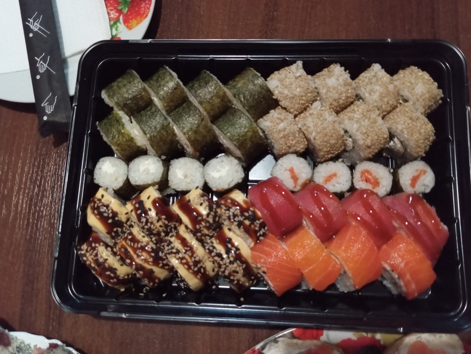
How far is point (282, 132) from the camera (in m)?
0.291
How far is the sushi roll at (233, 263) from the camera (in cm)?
28.8
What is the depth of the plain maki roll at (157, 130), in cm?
34.2
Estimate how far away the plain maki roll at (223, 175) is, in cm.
33.7
